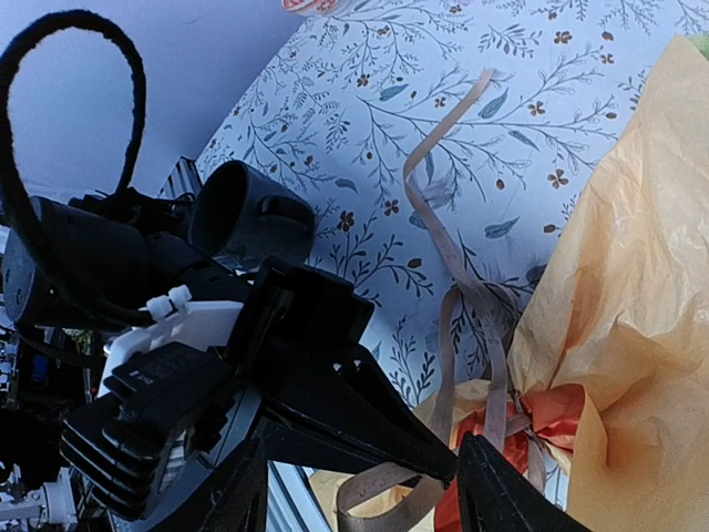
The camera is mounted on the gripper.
Tell me the distance from the camera to pixel (531, 476). 5.8 inches
Quick sanity check: pixel (321, 377) more than 3 inches out from the camera? Yep
From the camera, how far is pixel (669, 324)? 4.7 inches
